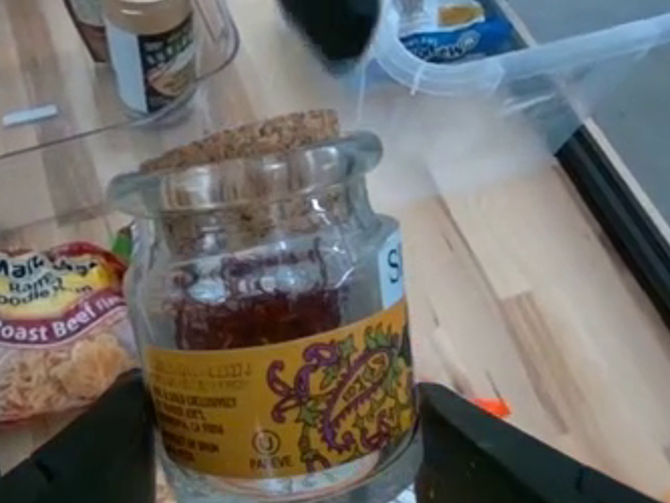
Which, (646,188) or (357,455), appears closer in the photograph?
(357,455)

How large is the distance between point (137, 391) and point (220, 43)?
355 mm

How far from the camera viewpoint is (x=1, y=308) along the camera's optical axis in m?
0.34

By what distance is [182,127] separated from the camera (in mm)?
419

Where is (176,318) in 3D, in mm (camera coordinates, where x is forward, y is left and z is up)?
(85, 21, -9)

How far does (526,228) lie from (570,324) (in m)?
0.07

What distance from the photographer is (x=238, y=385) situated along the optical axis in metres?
0.08

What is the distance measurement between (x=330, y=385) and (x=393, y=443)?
1.4cm

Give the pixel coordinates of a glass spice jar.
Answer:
[272,343]

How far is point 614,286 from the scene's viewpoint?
1.541 feet

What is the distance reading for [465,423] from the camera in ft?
0.29

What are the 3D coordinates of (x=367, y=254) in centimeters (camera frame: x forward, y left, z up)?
(8.8, -0.4, -0.1)

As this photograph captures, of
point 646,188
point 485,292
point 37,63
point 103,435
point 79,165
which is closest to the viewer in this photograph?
point 103,435

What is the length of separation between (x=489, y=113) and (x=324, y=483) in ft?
1.13

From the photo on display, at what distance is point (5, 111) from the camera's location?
468 mm

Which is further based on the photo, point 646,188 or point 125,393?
point 646,188

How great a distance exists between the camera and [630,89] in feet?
6.09

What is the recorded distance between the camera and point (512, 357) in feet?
1.42
